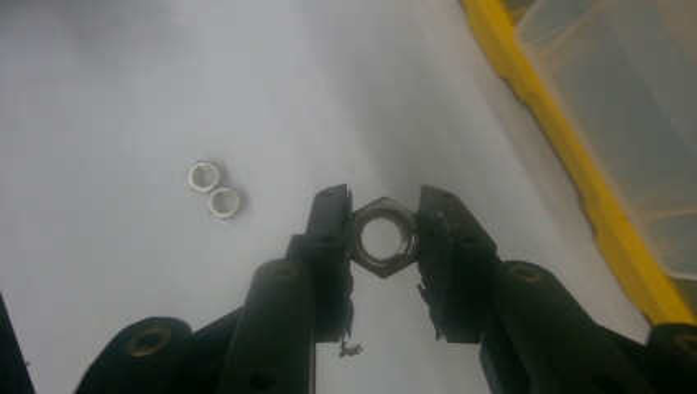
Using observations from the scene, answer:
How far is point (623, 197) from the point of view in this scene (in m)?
0.23

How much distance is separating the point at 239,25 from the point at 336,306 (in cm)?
25.8

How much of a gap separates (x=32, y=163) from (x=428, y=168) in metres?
0.28

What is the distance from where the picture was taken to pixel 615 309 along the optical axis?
25.0cm

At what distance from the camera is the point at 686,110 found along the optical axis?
0.17 meters

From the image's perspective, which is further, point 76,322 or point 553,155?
point 553,155

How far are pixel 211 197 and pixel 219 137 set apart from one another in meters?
0.04

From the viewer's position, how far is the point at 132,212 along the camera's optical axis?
0.797ft

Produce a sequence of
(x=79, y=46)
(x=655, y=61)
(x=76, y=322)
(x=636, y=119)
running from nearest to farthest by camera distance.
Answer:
1. (x=655, y=61)
2. (x=636, y=119)
3. (x=76, y=322)
4. (x=79, y=46)

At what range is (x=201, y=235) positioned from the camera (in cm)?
24.3

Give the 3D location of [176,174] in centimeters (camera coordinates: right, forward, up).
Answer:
(-12.0, 24.9, 1.5)

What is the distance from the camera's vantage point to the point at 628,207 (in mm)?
228

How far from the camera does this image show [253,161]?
0.833 feet

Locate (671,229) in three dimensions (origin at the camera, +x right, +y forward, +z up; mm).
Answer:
(190, 208, -19)

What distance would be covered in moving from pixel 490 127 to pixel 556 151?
53mm

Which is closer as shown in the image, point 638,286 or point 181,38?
point 638,286

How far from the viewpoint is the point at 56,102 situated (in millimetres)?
252

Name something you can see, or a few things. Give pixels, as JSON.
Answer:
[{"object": "steel hex nut", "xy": [382, 237]}]
